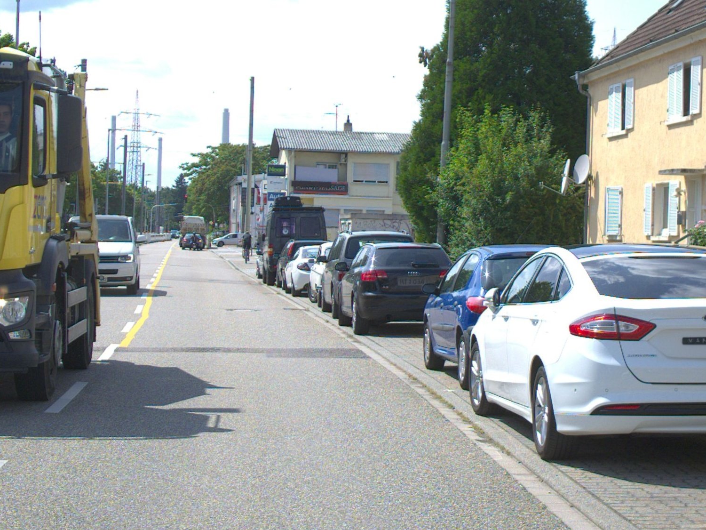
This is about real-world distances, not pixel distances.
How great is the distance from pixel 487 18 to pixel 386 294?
36942 mm

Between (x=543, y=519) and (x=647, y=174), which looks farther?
(x=647, y=174)

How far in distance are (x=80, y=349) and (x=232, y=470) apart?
5.07 metres

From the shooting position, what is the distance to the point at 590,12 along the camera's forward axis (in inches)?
2464

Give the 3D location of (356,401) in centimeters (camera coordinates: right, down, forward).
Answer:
(3, 127, 1510)

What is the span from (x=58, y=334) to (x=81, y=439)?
2463 millimetres

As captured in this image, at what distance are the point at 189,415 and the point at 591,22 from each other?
50.8 meters

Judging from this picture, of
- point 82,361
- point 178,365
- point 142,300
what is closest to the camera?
point 82,361

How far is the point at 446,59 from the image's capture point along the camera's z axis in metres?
61.5

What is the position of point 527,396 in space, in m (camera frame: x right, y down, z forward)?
(1.32, 0.99, 12.24)

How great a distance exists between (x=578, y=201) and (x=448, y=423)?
37.9m

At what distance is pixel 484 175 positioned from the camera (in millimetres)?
51280

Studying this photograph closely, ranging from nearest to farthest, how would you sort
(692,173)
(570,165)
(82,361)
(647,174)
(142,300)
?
1. (82,361)
2. (142,300)
3. (692,173)
4. (647,174)
5. (570,165)

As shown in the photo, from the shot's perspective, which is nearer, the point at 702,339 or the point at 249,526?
the point at 249,526

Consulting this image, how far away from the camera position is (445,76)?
202ft

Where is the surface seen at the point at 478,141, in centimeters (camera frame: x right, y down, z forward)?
(431, -423, 5562)

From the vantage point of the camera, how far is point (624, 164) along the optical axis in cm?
4542

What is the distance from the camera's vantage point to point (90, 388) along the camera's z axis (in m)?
16.1

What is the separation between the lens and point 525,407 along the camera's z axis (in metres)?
12.3

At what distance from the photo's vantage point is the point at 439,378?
17444 millimetres

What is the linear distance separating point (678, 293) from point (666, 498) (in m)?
1.34

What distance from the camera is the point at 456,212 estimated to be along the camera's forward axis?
5629 cm

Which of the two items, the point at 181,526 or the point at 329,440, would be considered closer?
the point at 181,526
